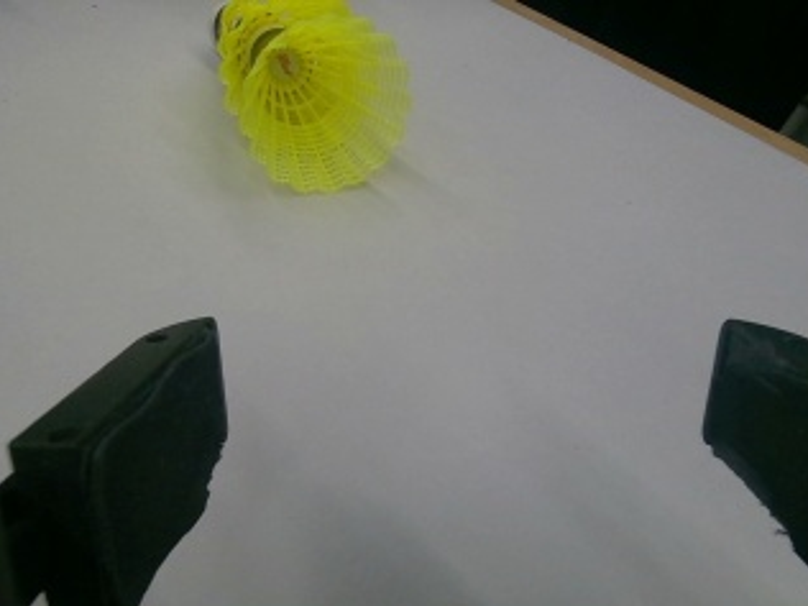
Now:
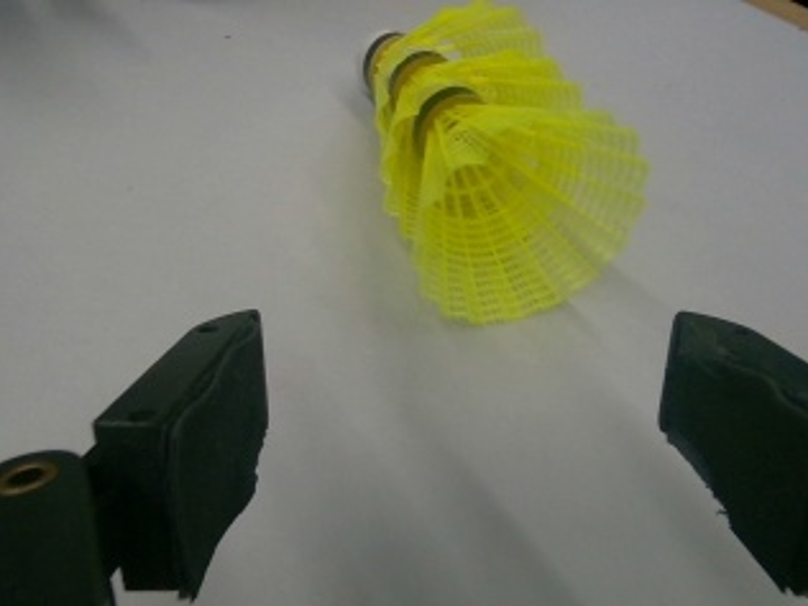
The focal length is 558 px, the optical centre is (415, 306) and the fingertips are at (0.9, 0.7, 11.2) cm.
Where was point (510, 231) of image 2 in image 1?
[327, 134]
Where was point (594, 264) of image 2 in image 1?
[385, 151]
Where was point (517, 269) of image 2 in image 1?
[332, 160]
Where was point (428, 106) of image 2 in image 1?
[259, 44]
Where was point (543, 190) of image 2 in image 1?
[349, 104]
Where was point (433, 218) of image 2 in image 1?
[264, 116]
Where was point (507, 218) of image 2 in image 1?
[325, 125]
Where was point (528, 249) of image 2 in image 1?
[339, 146]
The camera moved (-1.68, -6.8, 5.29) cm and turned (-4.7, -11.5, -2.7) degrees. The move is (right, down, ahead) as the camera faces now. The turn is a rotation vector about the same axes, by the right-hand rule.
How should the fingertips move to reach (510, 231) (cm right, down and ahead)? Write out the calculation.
Match in image 1: (327, 134)
Lens distortion: small
Without the rotation = (327, 134) rotated by (4.7, 11.5, 2.7) degrees = (448, 83)
Shift in y = 83 − 231 = -148 px
Pixels from centre = 83 − 306 = -223 px
Depth = (focal length × move down − pixels from centre × move ahead) / shift = (558 × (-6.8) − (-223) × 5.29) / (-148) = (-3794.4 − (-1179.67)) / (-148) = -2614.73 / (-148) = 17.7 cm
Right of the camera = (x − centre x) × depth / focal length = (510 − 415) × 17.7 / 558 = 3.0 cm
Down from the camera = (y − centre y) × depth / focal length = (231 − 306) × 17.7 / 558 = -2.4 cm
From the fingertips = (right, down, depth) − fingertips = (3.0, -2.4, 17.7) − (0.9, 0.7, 11.2) = (2.1, -3.1, 6.5) cm
Would the fingertips close on that exact spot? no
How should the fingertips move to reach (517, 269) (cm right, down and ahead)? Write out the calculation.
Match in image 1: (332, 160)
Lens distortion: small
Without the rotation = (332, 160) rotated by (4.7, 11.5, 2.7) degrees = (452, 110)
Shift in y = 110 − 269 = -159 px
Pixels from centre = 110 − 306 = -196 px
Depth = (focal length × move down − pixels from centre × move ahead) / shift = (558 × (-6.8) − (-196) × 5.29) / (-159) = (-3794.4 − (-1036.84)) / (-159) = -2757.56 / (-159) = 17.3 cm
Right of the camera = (x − centre x) × depth / focal length = (517 − 415) × 17.3 / 558 = 3.2 cm
Down from the camera = (y − centre y) × depth / focal length = (269 − 306) × 17.3 / 558 = -1.1 cm
From the fingertips = (right, down, depth) − fingertips = (3.2, -1.1, 17.3) − (0.9, 0.7, 11.2) = (2.3, -1.8, 6.1) cm
Would the fingertips close on that exact spot? no
